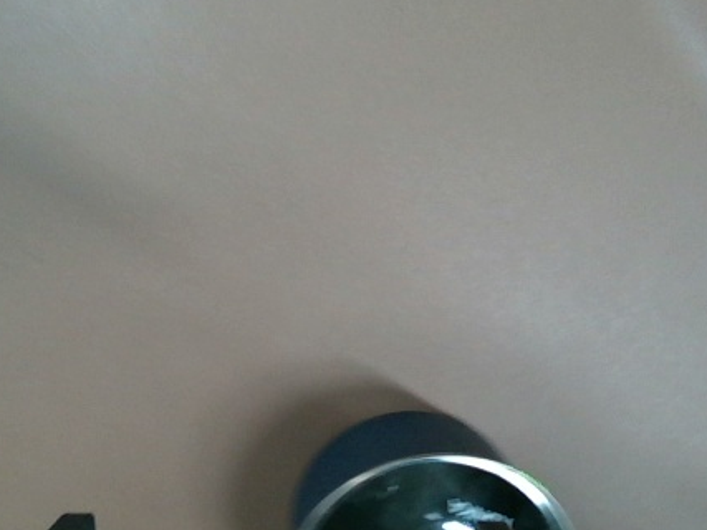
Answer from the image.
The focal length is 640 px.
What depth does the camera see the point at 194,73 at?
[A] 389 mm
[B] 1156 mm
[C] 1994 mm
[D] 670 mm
[A]
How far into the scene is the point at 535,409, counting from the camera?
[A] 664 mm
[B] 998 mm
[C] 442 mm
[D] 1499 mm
[C]
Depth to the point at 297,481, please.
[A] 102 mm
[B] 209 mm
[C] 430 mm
[C]
